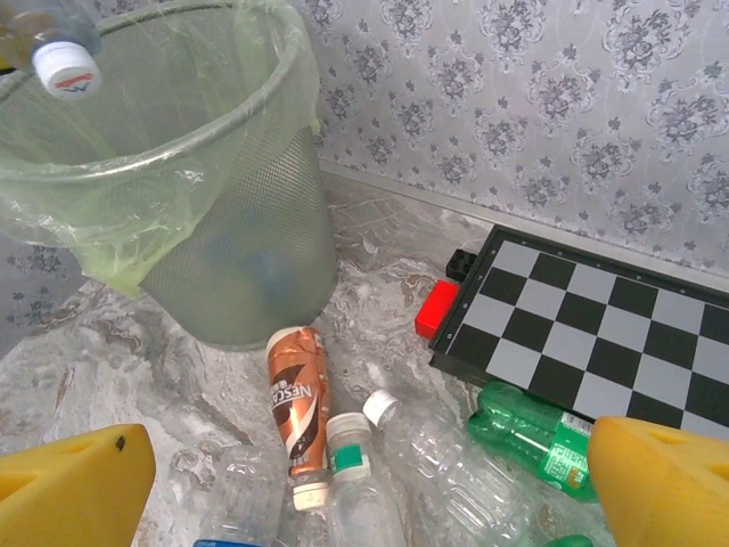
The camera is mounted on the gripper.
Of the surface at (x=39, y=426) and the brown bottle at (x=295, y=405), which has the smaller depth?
brown bottle at (x=295, y=405)
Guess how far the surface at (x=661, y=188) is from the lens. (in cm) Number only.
46.9
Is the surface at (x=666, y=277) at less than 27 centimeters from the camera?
no
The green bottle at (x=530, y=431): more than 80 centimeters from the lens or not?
no
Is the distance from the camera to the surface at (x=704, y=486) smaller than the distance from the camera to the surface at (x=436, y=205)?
yes
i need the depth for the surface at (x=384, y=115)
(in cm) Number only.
59.8
